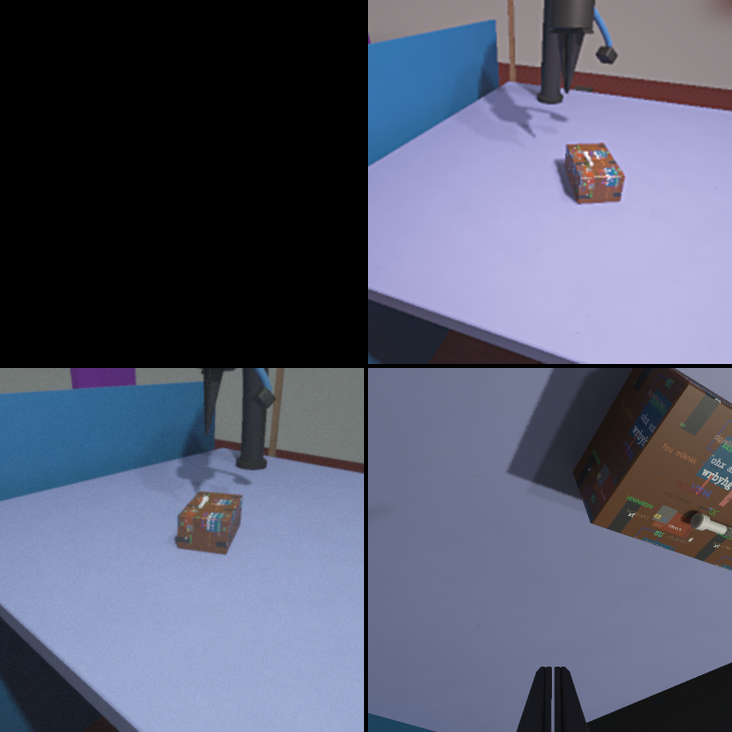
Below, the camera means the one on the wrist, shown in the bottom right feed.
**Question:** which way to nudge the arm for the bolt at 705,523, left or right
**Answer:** right

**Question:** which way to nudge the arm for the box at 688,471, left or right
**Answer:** right

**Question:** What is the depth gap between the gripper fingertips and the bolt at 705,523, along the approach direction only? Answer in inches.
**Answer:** 4.0 in

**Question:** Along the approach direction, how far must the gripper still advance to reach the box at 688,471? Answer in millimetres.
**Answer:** 104 mm

